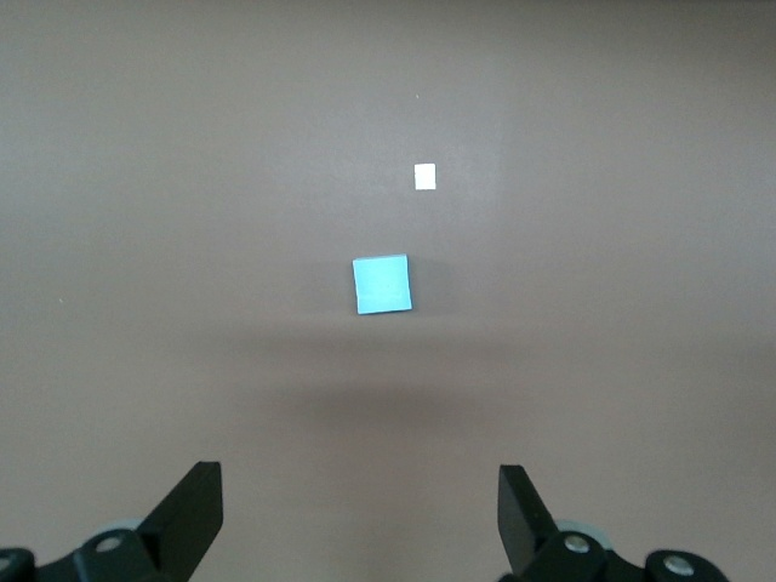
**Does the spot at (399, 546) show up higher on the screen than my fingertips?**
No.

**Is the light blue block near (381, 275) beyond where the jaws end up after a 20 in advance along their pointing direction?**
No.

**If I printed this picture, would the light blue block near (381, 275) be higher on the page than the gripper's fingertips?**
Yes.

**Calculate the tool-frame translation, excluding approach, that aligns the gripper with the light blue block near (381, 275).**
0.1 in left, 2.0 in up.

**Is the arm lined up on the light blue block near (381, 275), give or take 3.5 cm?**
No.

